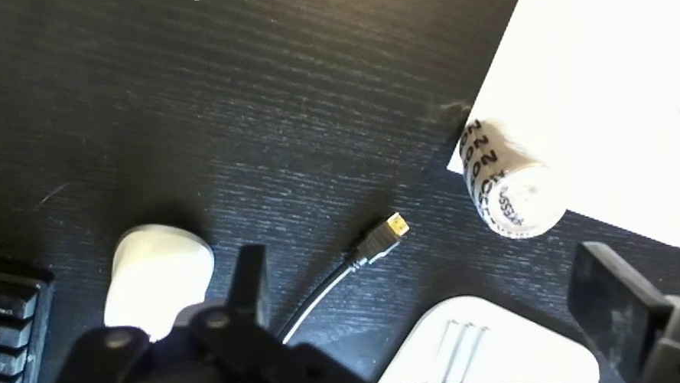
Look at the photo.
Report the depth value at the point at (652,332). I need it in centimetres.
About 12.7 cm from the camera.
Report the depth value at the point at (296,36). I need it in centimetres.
About 35.1 cm from the camera.
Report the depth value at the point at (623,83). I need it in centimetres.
About 40.4 cm from the camera.
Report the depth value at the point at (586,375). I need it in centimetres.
About 48.4 cm from the camera.
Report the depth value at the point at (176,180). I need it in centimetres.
About 36.5 cm from the camera.
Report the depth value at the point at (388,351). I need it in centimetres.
About 44.1 cm from the camera.
